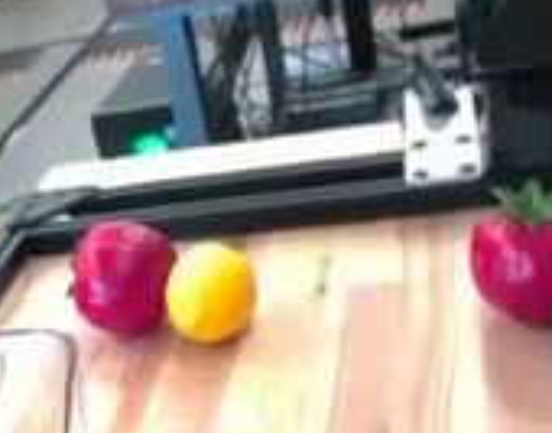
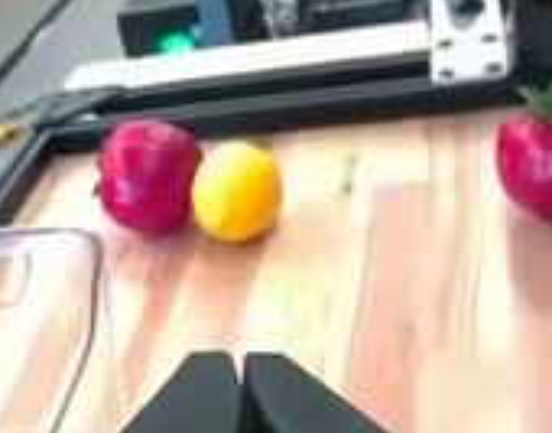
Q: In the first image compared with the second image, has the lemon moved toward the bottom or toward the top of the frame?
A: Toward the bottom
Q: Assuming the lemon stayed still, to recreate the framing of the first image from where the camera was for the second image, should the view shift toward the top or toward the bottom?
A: Toward the top
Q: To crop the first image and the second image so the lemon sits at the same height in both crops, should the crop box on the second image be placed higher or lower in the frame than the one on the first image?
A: Higher
